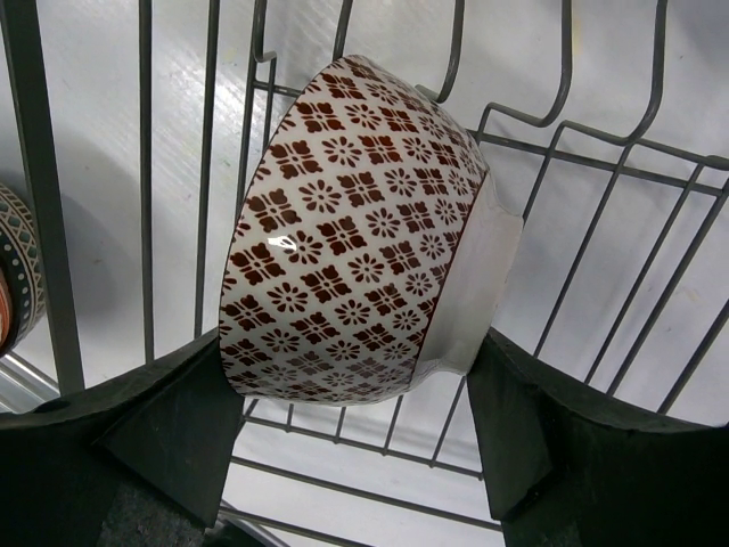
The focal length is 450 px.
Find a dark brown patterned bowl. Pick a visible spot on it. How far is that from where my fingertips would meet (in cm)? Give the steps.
Where the fingertips would meet: pixel (357, 326), depth ≈ 14.9 cm
Dark brown patterned bowl: pixel (373, 247), depth ≈ 10.1 cm
Ahead = object depth − fingertip depth = 10.1 − 14.9 = -4.8 cm
Right of the fingertips ≈ 0.5 cm
Down from the fingertips ≈ -2.4 cm
Total distance = √(ahead² + right² + down²) = √((-4.8)² + 0.5² + (-2.4)²) = 5.4 cm
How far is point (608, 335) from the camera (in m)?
0.242
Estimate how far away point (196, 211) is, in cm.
24.4
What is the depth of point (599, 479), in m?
0.057
